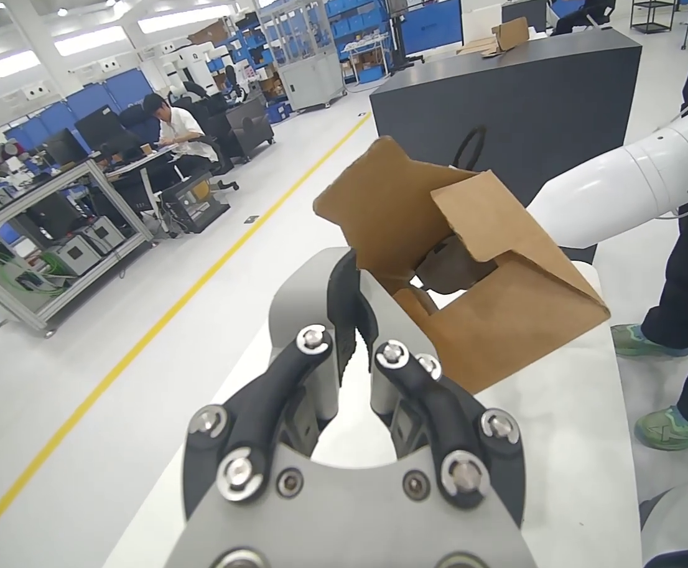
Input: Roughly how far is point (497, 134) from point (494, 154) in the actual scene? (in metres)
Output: around 0.063m
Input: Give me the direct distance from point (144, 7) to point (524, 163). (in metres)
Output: around 8.061m
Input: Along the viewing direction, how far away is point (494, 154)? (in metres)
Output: around 0.909m
